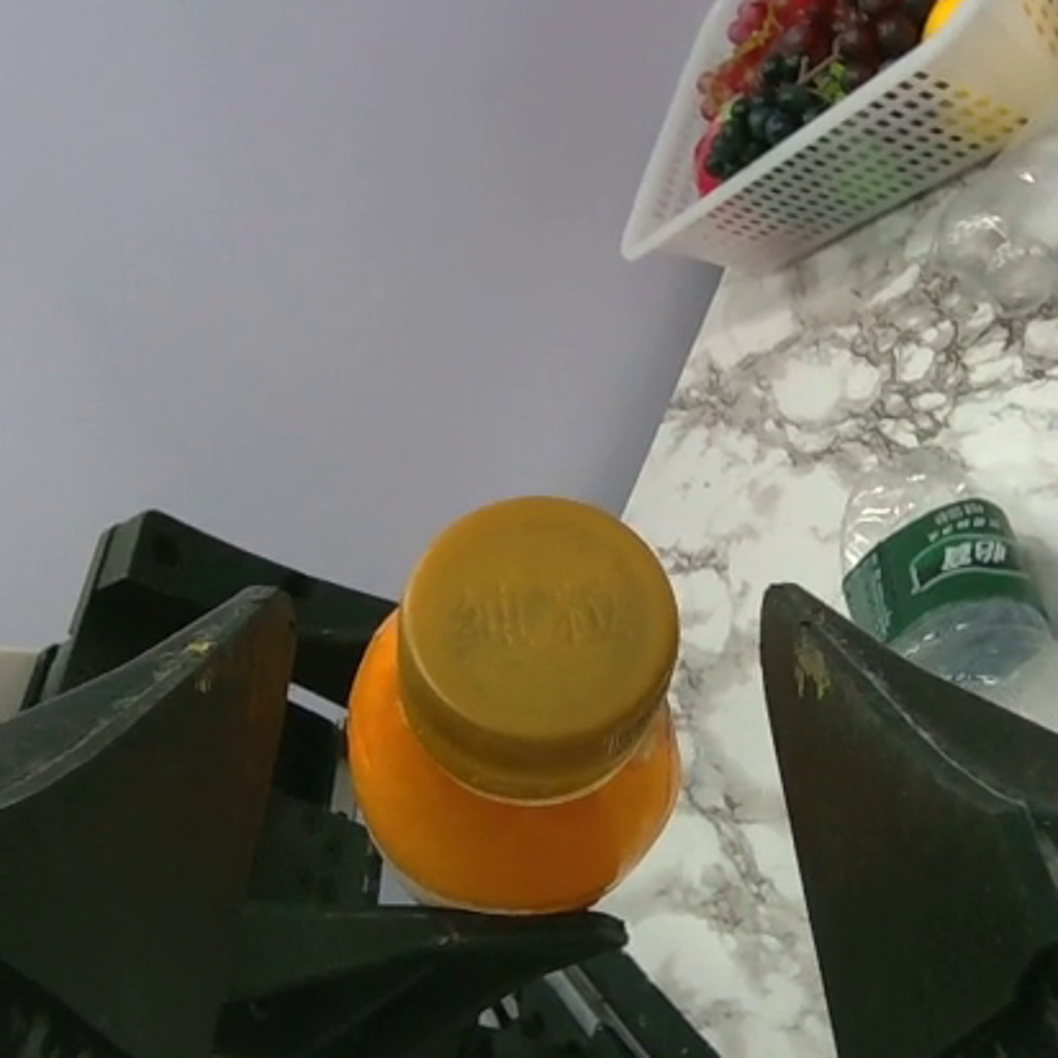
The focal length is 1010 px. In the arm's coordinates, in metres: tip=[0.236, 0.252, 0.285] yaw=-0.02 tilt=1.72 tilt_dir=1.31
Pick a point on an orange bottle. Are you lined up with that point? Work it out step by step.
Orange bottle: at (509, 720)
Where the gripper would land if lowered vertically: (522, 613)
Offset right in the image ≈ -0.002 m
Offset up in the image ≈ -0.020 m
Image right, in the arm's axes = (cos(yaw), sin(yaw)) = (cos(-0.02), sin(-0.02)) = (1.000, -0.020)
Image up, in the arm's axes = (-sin(yaw), cos(yaw)) = (0.020, 1.000)
Move = offset right * image right + offset up * image up = -0.002 * (1.000, -0.020) + (-0.020) * (0.020, 1.000) = (-0.002, -0.020) m
Goal = tip + move = (0.236, 0.252) + (-0.002, -0.020) = (0.234, 0.232) m
Length of the move = sqrt((-0.002)^2 + (-0.020)^2) = 0.02010 m
Lined up (within 0.02 m)? 0.02010 >= 0.02, so no
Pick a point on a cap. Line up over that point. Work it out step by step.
Cap: at (537, 615)
Where the gripper would land if lowered vertically: (522, 613)
Offset right in the image ≈ 0.005 m
Offset up in the image ≈ -0.006 m
Image right, in the arm's axes = (cos(yaw), sin(yaw)) = (cos(-0.02), sin(-0.02)) = (1.000, -0.020)
Image up, in the arm's axes = (-sin(yaw), cos(yaw)) = (0.020, 1.000)
Move = offset right * image right + offset up * image up = 0.005 * (1.000, -0.020) + (-0.006) * (0.020, 1.000) = (0.005, -0.006) m
Goal = tip + move = (0.236, 0.252) + (0.005, -0.006) = (0.241, 0.246) m
Length of the move = sqrt(0.005^2 + (-0.006)^2) = 0.008 m
Already lined up (within 0.02 m)? 0.008 < 0.02, so yes
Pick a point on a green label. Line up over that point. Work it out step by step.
Green label: at (953, 553)
Where the gripper would land if lowered vertically: (522, 613)
Offset right in the image ≈ -0.035 m, after correcting for the viewing angle (in raw pixels, the point is right of the landing spot)
Offset up in the image ≈ 0.202 m
Image right, in the arm's axes = (cos(yaw), sin(yaw)) = (cos(-0.02), sin(-0.02)) = (1.000, -0.020)
Image up, in the arm's axes = (-sin(yaw), cos(yaw)) = (0.020, 1.000)
Move = offset right * image right + offset up * image up = -0.035 * (1.000, -0.020) + 0.202 * (0.020, 1.000) = (-0.031, 0.203) m
Goal = tip + move = (0.236, 0.252) + (-0.031, 0.203) = (0.205, 0.455) m
Length of the move = sqrt((-0.031)^2 + 0.203^2) = 0.205 m
Already lined up (within 0.02 m)? 0.205 >= 0.02, so no
